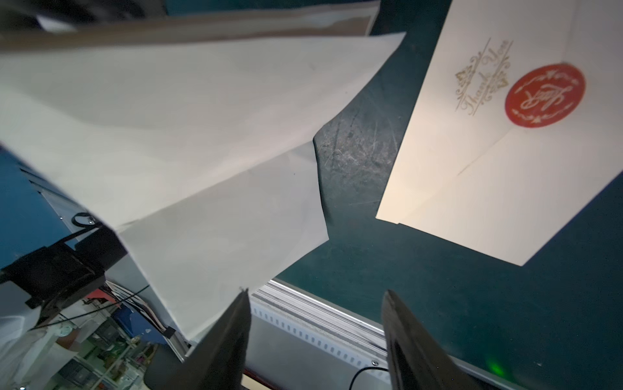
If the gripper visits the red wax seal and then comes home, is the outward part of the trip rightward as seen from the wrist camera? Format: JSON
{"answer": "yes"}

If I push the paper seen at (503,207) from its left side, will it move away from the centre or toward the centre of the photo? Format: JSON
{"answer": "away from the centre"}

